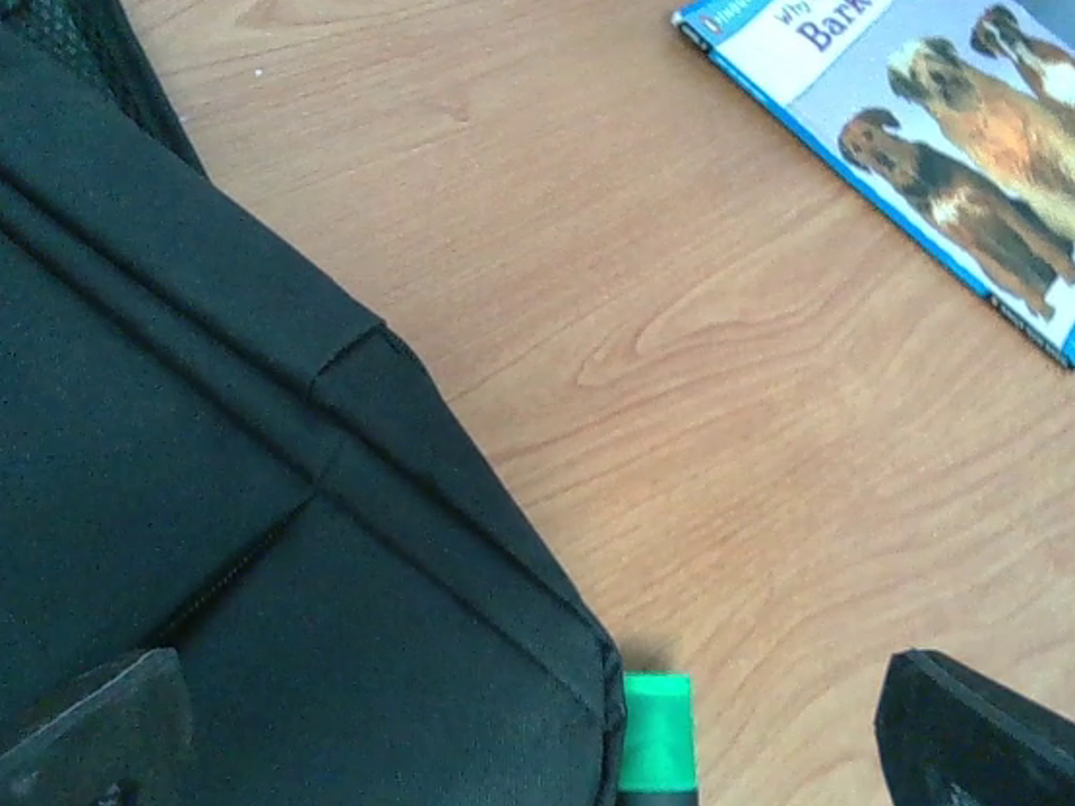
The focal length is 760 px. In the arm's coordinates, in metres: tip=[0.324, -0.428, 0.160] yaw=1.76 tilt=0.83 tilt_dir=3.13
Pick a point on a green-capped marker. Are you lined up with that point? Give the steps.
Green-capped marker: pixel (657, 752)
Going straight down, the gripper lands at: (455, 709)
Offset right in the picture ≈ 0.065 m
Offset up in the picture ≈ -0.011 m
Picture right, in the arm's axes = (cos(yaw), sin(yaw)) = (cos(1.76), sin(1.76)) = (-0.188, 0.982)
Picture up, in the arm's axes = (-sin(yaw), cos(yaw)) = (-0.982, -0.188)
Move = offset right * picture right + offset up * picture up = 0.065 * (-0.188, 0.982) + (-0.011) * (-0.982, -0.188) = (-0.001, 0.066) m
Target = tip + move = (0.324, -0.428) + (-0.001, 0.066) = (0.323, -0.362) m
Length of the move = sqrt((-0.001)^2 + 0.066^2) = 0.066 m
Lined up (within 0.02 m)? 0.066 >= 0.02, so no
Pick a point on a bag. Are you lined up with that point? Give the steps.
Bag: pixel (206, 539)
Going straight down, the gripper lands at: (455, 709)
Offset right in the picture ≈ -0.060 m
Offset up in the picture ≈ 0.037 m
Picture right, in the arm's axes = (cos(yaw), sin(yaw)) = (cos(1.76), sin(1.76)) = (-0.188, 0.982)
Picture up, in the arm's axes = (-sin(yaw), cos(yaw)) = (-0.982, -0.188)
Move = offset right * picture right + offset up * picture up = -0.060 * (-0.188, 0.982) + 0.037 * (-0.982, -0.188) = (-0.025, -0.066) m
Target = tip + move = (0.324, -0.428) + (-0.025, -0.066) = (0.299, -0.494) m
Length of the move = sqrt((-0.025)^2 + (-0.066)^2) = 0.071 m
Lined up (within 0.02 m)? 0.071 >= 0.02, so no
